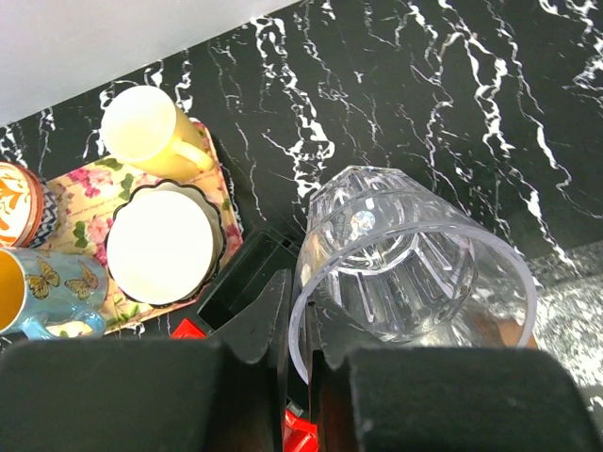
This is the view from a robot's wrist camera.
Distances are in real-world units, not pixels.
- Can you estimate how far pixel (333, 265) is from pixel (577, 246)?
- Close to 380 mm.
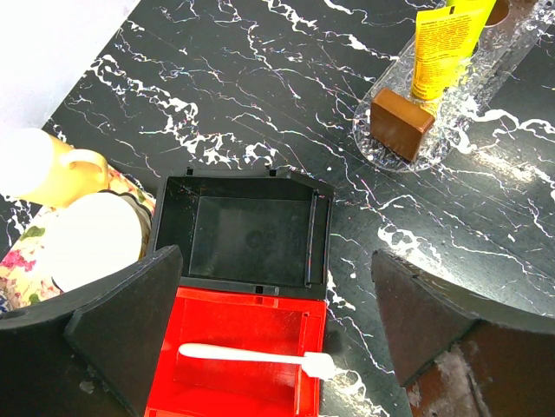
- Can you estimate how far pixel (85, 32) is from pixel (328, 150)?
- Close to 406 mm.
